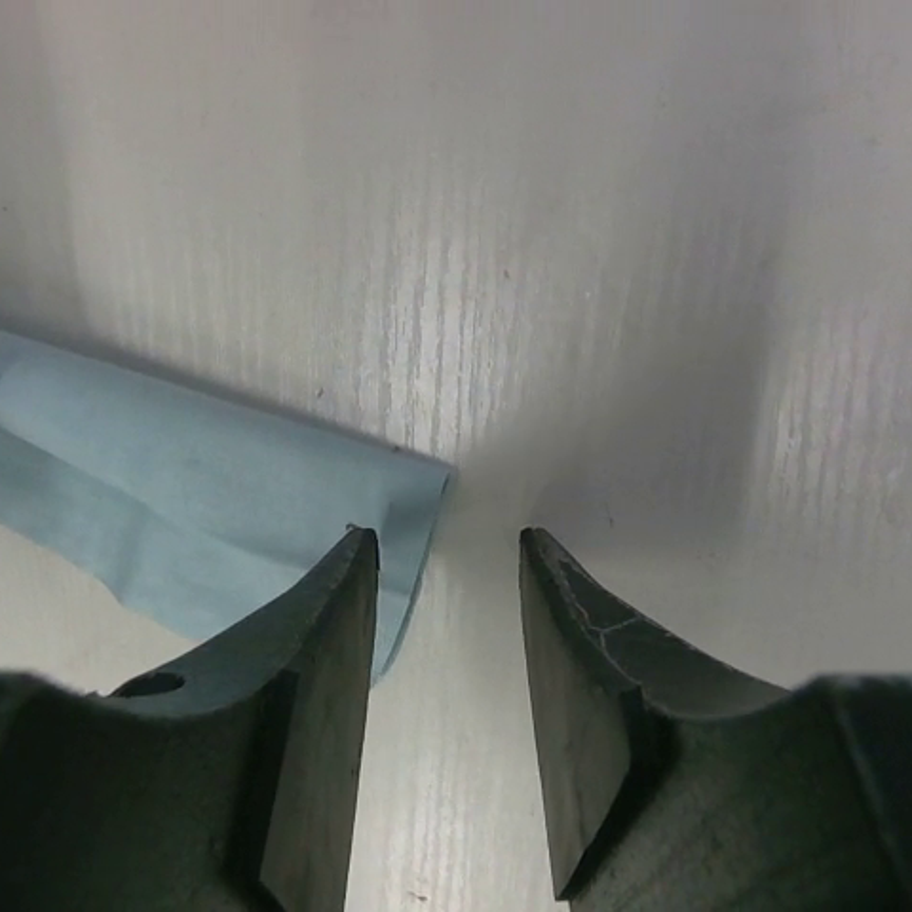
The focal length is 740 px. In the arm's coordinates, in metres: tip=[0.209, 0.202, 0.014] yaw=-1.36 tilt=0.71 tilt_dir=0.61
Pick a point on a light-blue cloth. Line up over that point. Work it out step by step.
Light-blue cloth: pixel (198, 502)
Going straight down, the gripper lands at: (457, 533)
Gap right in the picture ≈ -0.063 m
Gap up in the picture ≈ 0.000 m
Picture right, in the arm's axes = (cos(yaw), sin(yaw)) = (cos(-1.36), sin(-1.36)) = (0.209, -0.978)
Picture up, in the arm's axes = (-sin(yaw), cos(yaw)) = (0.978, 0.209)
Move = gap right * picture right + gap up * picture up = -0.063 * (0.209, -0.978) + 0.000 * (0.978, 0.209) = (-0.013, 0.062) m
Goal = tip + move = (0.209, 0.202) + (-0.013, 0.062) = (0.196, 0.264) m
Distance to move = sqrt((-0.013)^2 + 0.062^2) = 0.063 m
Lined up before moving (within 0.02 m)? 0.063 >= 0.02, so no
